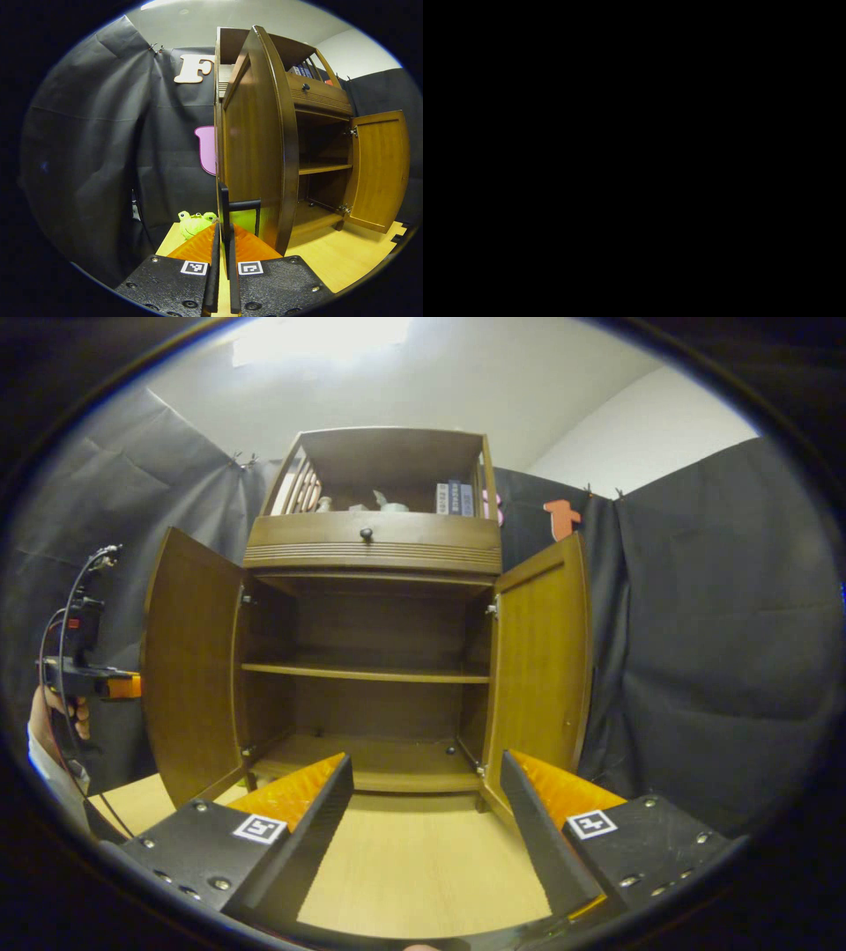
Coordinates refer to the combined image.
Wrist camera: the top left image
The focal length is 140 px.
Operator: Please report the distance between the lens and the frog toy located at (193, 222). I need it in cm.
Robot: I'd estimate 45.0 cm.
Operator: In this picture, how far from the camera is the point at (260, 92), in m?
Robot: Estimated at 0.130 m.
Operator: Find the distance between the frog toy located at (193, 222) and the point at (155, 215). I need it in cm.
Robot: approx 31.1 cm
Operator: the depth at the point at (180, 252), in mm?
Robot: That's 82 mm.
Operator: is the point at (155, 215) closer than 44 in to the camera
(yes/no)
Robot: yes
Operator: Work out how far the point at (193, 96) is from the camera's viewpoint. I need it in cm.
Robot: 70.5 cm.
